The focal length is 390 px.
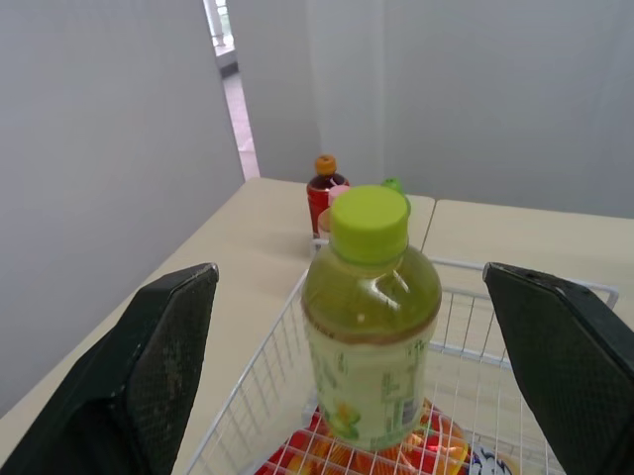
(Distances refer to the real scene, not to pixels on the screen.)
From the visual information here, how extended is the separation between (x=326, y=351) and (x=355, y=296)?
0.027 metres

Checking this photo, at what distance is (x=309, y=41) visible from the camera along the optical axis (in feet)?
2.495

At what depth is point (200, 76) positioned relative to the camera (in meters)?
0.836

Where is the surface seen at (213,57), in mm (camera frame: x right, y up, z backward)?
(-235, 405, -863)

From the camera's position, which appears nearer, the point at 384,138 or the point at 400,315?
the point at 400,315

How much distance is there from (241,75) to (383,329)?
856mm

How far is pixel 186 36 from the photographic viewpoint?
78.6 centimetres

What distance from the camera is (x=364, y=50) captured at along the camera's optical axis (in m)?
0.915

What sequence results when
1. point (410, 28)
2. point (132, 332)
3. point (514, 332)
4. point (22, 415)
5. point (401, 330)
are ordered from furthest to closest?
1. point (410, 28)
2. point (22, 415)
3. point (401, 330)
4. point (514, 332)
5. point (132, 332)

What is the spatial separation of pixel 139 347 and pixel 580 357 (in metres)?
0.073

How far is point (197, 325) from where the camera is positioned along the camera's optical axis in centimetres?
8.5

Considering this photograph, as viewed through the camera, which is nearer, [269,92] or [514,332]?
[514,332]

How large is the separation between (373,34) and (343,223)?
0.887 m

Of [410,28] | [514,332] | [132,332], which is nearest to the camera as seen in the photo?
[132,332]

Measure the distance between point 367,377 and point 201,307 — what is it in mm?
85

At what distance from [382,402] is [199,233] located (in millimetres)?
585

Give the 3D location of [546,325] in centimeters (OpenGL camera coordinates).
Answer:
(4.4, -1.7, -7.5)

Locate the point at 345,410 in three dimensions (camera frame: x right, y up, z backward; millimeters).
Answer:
(12, -74, -167)

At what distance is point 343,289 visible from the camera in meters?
0.142

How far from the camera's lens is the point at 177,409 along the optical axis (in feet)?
0.241

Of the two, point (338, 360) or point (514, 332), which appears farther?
point (338, 360)

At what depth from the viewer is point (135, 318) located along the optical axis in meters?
0.067

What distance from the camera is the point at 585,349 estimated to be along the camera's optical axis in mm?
65
